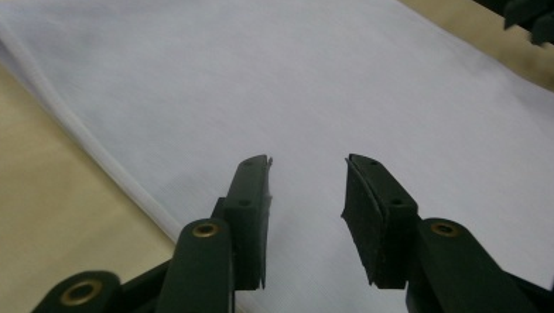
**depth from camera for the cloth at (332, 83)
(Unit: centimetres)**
Its depth is about 24.9 centimeters.

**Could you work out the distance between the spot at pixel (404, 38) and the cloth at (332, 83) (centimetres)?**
I get 13.9 centimeters.

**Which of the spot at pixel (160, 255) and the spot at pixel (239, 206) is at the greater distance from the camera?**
That would be the spot at pixel (160, 255).

